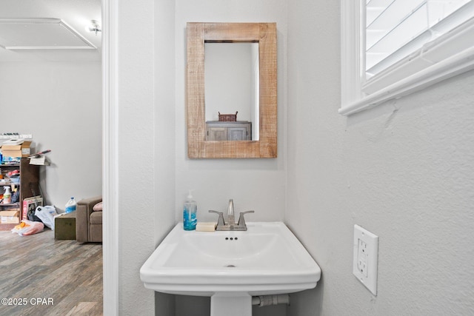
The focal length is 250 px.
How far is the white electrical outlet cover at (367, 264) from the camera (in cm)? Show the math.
Edges: (355, 224), (375, 295)
Physical size ≈ 16.2 cm
Size in pixels = sqrt((375 - 355)^2 + (295 - 224)^2) = 74 px
Depth = focal length * physical size / size in pixels = 250 * 16.2 / 74 = 54.7 cm
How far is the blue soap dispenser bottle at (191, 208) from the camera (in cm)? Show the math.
Edges: (190, 190), (190, 230)
Physical size ≈ 20.7 cm
Size in pixels = 230 - 190 = 40 px
Depth = focal length * physical size / size in pixels = 250 * 20.7 / 40 = 129.4 cm
